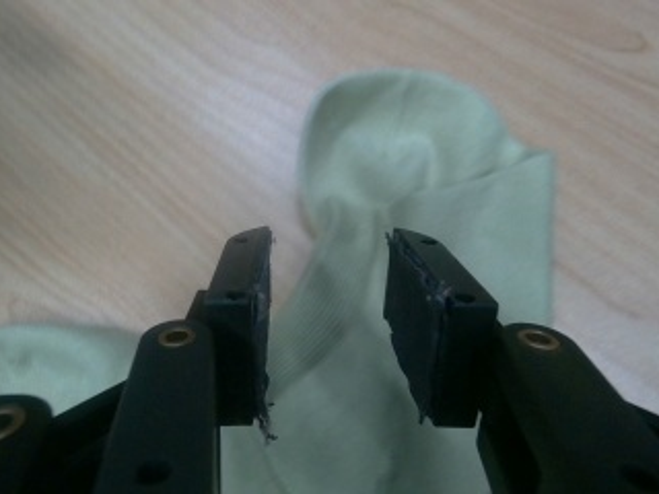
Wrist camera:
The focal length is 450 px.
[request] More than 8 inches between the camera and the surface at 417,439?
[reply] No
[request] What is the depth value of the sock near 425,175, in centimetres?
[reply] 15 centimetres
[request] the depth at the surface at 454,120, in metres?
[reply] 0.16 metres
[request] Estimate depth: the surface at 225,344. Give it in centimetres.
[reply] 8 centimetres
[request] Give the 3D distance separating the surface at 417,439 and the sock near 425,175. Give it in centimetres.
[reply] 8 centimetres
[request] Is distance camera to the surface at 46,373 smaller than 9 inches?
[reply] Yes
